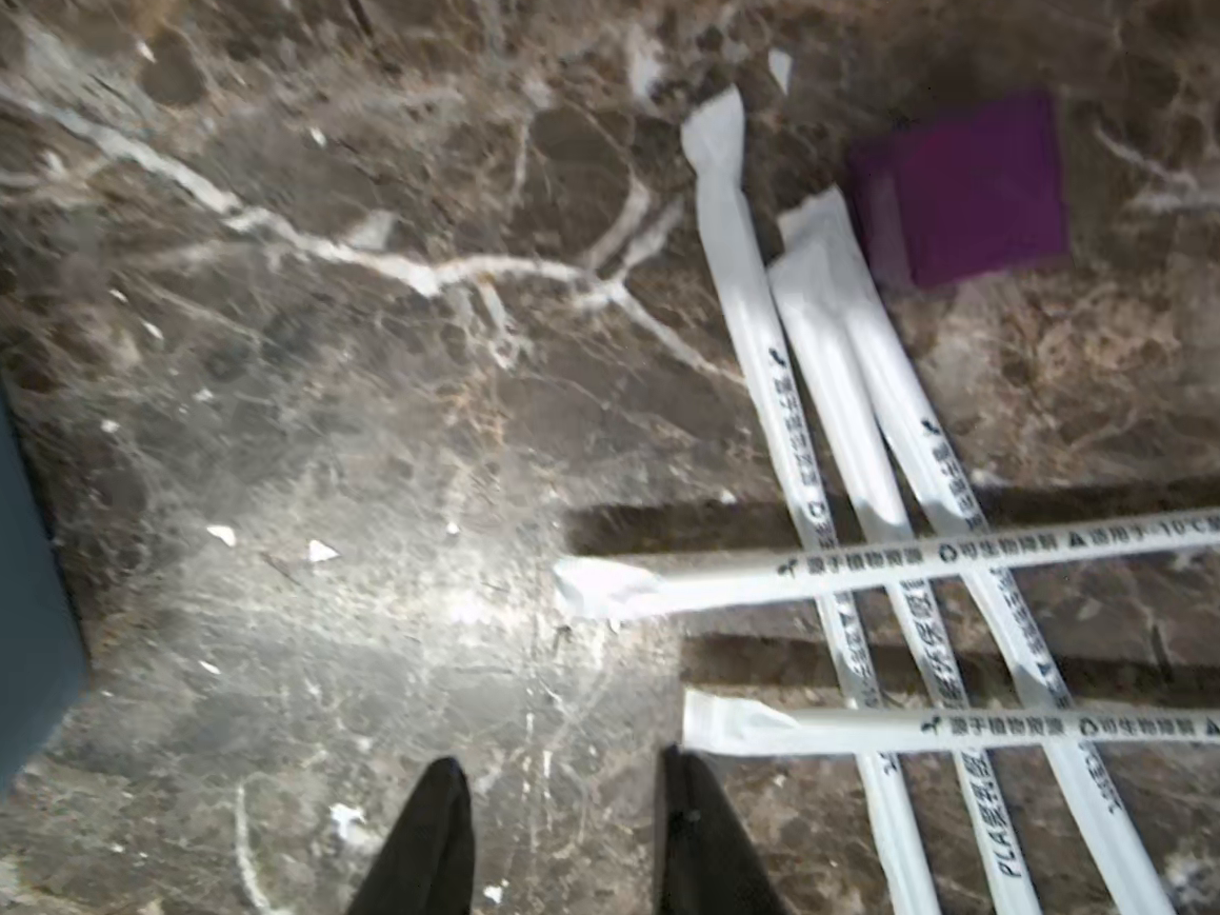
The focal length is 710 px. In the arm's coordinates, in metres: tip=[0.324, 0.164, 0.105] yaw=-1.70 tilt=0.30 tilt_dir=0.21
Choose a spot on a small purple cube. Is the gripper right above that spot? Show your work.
Small purple cube: at (967, 189)
Going straight down, the gripper lands at: (597, 515)
Gap right in the picture ≈ 0.071 m
Gap up in the picture ≈ 0.077 m
Picture right, in the arm's axes = (cos(yaw), sin(yaw)) = (cos(-1.70), sin(-1.70)) = (-0.129, -0.992)
Picture up, in the arm's axes = (-sin(yaw), cos(yaw)) = (0.992, -0.129)
Move = gap right × picture right + gap up × picture up = 0.071 × (-0.129, -0.992) + 0.077 × (0.992, -0.129) = (0.067, -0.080) m
Goal = tip + move = (0.324, 0.164) + (0.067, -0.080) = (0.391, 0.084) m
Length of the move = √(0.067² + (-0.080)²) = 0.104 m
Lined up (within 0.02 m)? 0.104 ≥ 0.02, so no
